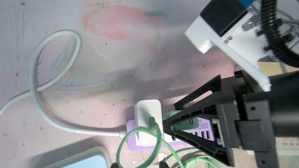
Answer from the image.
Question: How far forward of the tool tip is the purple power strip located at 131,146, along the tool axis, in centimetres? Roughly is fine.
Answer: 9

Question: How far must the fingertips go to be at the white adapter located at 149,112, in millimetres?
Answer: 81

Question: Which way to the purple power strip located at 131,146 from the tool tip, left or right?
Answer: left

